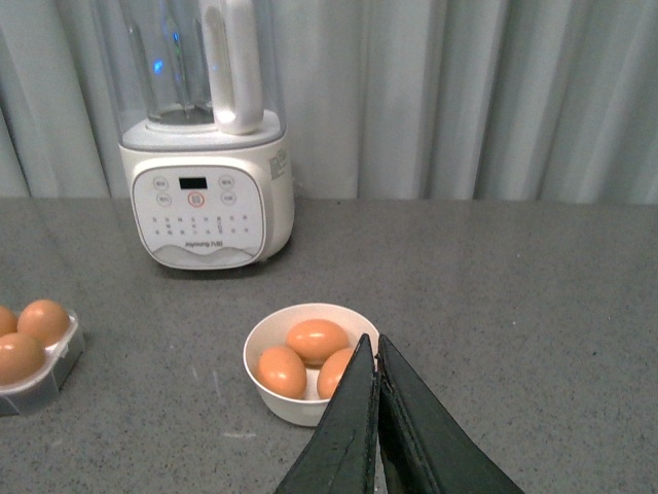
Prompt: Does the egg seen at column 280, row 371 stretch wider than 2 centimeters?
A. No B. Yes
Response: B

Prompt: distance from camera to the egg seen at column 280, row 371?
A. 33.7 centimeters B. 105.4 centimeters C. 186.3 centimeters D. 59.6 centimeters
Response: A

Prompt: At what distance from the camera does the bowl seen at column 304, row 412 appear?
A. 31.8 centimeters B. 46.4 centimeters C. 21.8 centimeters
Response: A

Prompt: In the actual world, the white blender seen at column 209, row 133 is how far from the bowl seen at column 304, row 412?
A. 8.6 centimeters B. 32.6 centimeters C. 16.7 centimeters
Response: B

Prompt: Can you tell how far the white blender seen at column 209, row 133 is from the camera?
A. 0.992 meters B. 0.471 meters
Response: B

